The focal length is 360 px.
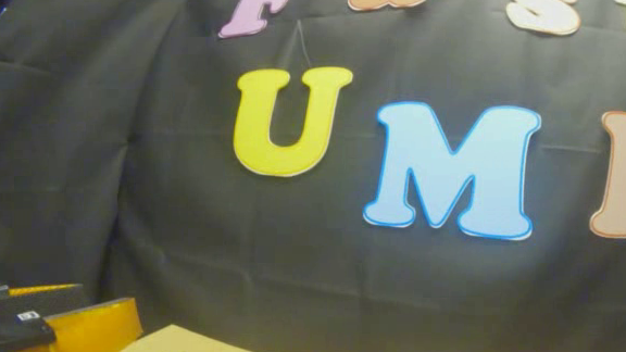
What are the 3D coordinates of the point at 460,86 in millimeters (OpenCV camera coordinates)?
(313, -241, 720)

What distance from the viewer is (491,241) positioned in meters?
0.608

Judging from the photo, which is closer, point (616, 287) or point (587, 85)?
point (616, 287)

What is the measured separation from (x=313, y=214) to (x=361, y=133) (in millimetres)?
234

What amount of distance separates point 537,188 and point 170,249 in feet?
3.107

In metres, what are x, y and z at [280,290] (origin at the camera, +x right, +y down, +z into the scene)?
(-0.090, 0.297, 0.793)

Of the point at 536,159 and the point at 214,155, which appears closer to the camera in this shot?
the point at 536,159

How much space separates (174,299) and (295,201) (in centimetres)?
48.3

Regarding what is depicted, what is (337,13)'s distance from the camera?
3.012 feet

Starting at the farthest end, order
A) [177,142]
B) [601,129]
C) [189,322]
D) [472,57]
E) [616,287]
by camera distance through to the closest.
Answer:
[177,142], [189,322], [472,57], [601,129], [616,287]

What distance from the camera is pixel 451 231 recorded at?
2.134 feet

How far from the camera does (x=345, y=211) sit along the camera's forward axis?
2.512ft

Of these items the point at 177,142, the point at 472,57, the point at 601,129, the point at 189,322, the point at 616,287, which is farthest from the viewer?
the point at 177,142

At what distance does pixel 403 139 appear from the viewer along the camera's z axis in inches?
29.10

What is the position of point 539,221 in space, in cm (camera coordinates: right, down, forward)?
(43.8, 9.3, 57.0)

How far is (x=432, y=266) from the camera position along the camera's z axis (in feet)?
2.142

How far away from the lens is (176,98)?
1026mm

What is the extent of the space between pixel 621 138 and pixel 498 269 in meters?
0.437

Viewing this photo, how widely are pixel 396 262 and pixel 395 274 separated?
0.029 m

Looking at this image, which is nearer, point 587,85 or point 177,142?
point 587,85

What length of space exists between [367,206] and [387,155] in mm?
132

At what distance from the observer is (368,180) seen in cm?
75.7

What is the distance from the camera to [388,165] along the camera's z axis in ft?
2.433
